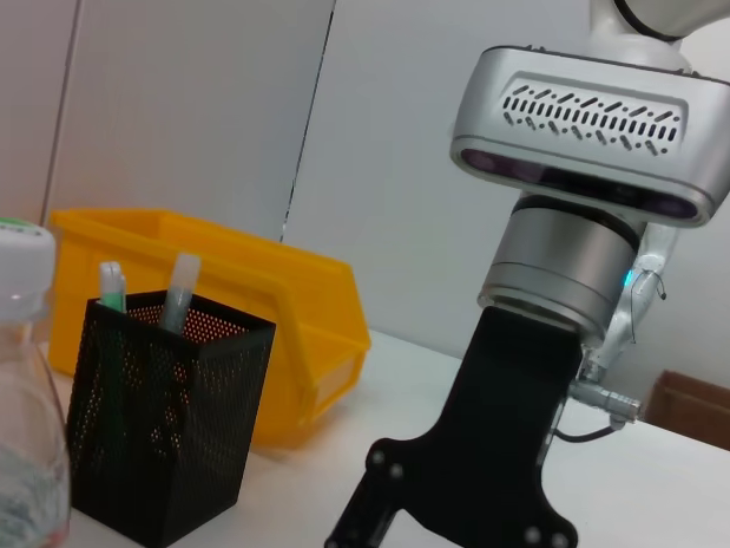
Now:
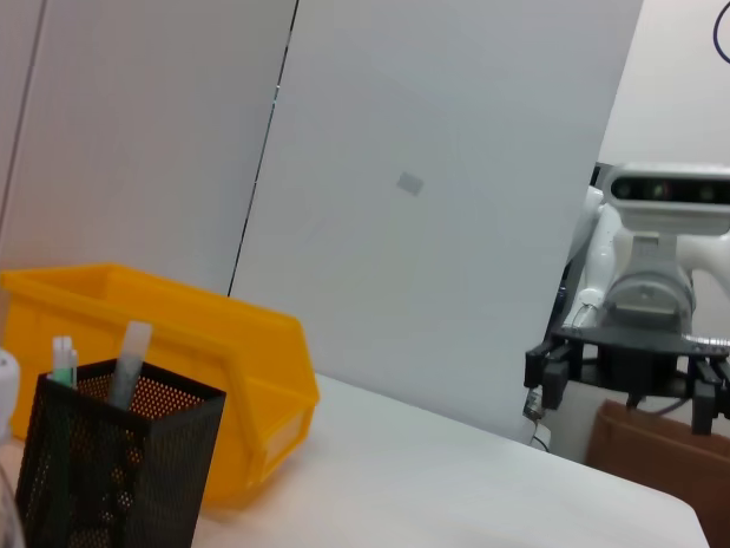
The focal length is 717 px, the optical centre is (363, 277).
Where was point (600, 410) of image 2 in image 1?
[659, 381]
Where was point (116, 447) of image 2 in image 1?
[165, 370]
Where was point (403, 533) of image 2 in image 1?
hidden
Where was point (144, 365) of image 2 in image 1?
[193, 297]
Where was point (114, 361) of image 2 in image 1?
[165, 293]
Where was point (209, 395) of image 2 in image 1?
[257, 325]
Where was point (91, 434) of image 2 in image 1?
[141, 357]
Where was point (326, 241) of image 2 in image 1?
[377, 194]
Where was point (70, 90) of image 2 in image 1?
[119, 31]
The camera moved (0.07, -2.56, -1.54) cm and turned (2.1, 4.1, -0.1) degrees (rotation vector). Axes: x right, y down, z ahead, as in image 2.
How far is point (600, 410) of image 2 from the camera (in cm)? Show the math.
In image 1: (659, 381)
Lens distortion: small
With the camera's turn undone = (659, 381) rotated by (-2.1, -4.1, 0.1) degrees = (602, 405)
Shift in y = 405 − 410 = -5 px, too small to triangulate
Depth by eye ≈ 271.3 cm
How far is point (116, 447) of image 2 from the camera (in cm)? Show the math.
In image 1: (165, 370)
Lens distortion: small
With the camera's turn undone = (165, 370) rotated by (-2.1, -4.1, 0.1) degrees = (107, 399)
Shift in y = 399 − 447 = -48 px
Pixels from centre = 399 − 277 = 122 px
Depth = (focal length × move down − pixels from centre × move ahead) / shift = (717 × (-2.56) − 122 × (-1.54)) / (-48) = (-1835.52 − (-187.88)) / (-48) = -1647.64 / (-48) = 34.3 cm
